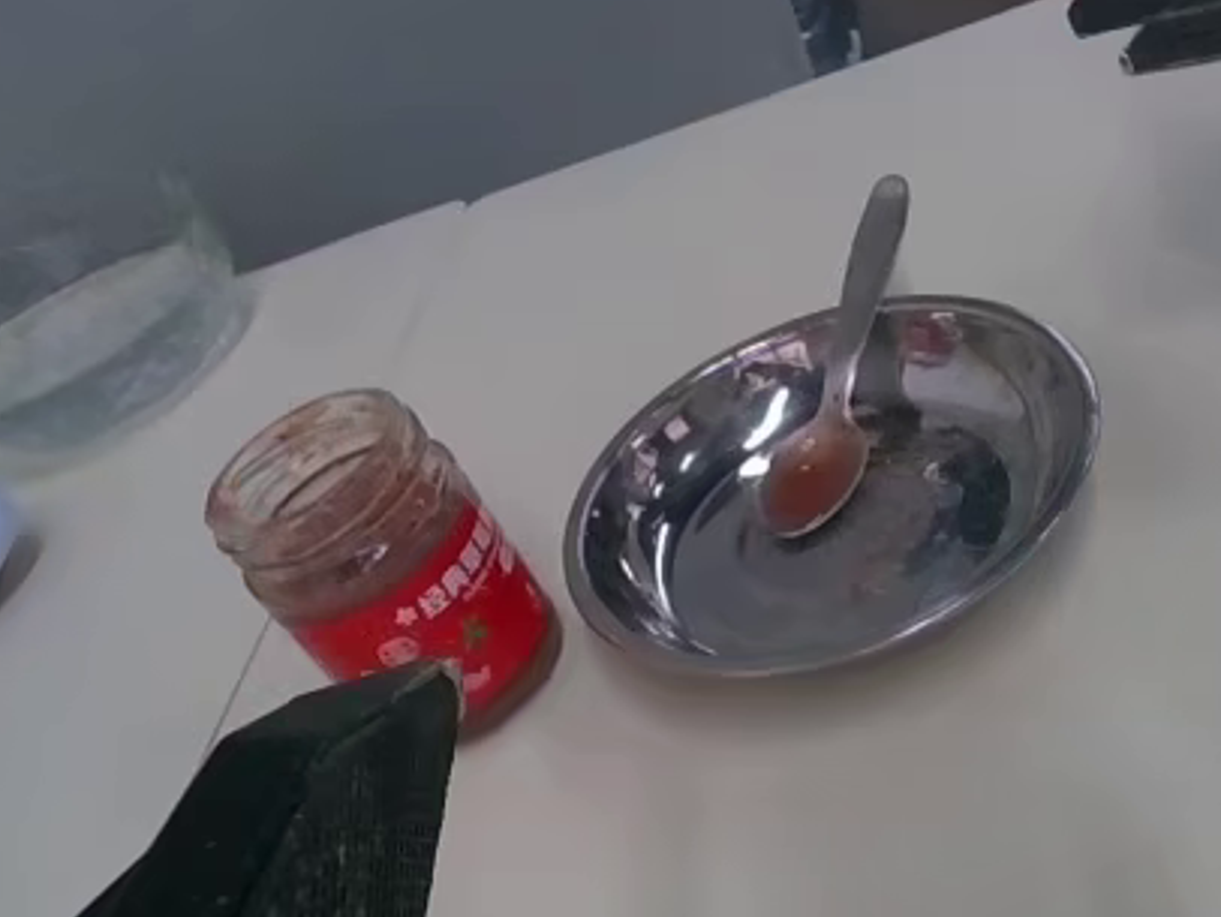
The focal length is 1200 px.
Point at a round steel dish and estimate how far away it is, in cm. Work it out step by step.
Position in the image: (981, 416)
Opposite edges: (575, 604), (1088, 373)
Span in the image = √((1088 − 575)² + (604 − 373)²) = 563 px
Physical span ≈ 13.9 cm
Depth = focal length × physical span ÷ span in the image = 1200 × 13.9 ÷ 563 = 29.6 cm
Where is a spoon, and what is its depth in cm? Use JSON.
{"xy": [813, 476], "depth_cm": 32.2}
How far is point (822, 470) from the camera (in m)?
0.322
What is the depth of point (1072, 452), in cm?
27.9
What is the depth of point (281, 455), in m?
0.278
